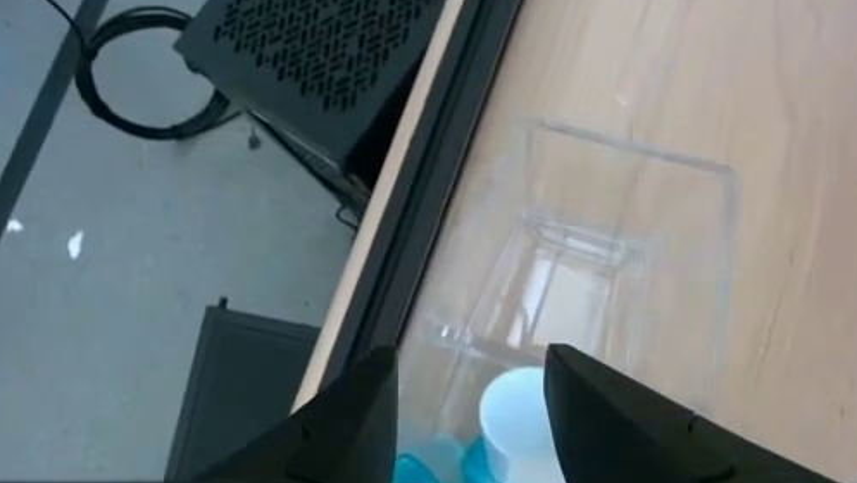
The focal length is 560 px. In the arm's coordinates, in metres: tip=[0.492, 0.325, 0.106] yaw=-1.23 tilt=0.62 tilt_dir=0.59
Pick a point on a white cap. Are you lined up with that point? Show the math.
White cap: at (525, 468)
Going straight down, the gripper lands at: (493, 383)
Offset right in the image ≈ 0.009 m
Offset up in the image ≈ -0.021 m
Image right, in the arm's axes = (cos(yaw), sin(yaw)) = (cos(-1.23), sin(-1.23)) = (0.334, -0.942)
Image up, in the arm's axes = (-sin(yaw), cos(yaw)) = (0.942, 0.334)
Move = offset right × image right + offset up × image up = 0.009 × (0.334, -0.942) + (-0.021) × (0.942, 0.334) = (-0.017, -0.015) m
New position = tip + move = (0.492, 0.325) + (-0.017, -0.015) = (0.475, 0.310) m
Distance to move = √((-0.017)² + (-0.015)²) = 0.023 m
Lined up (within 0.02 m)? 0.023 ≥ 0.02, so no
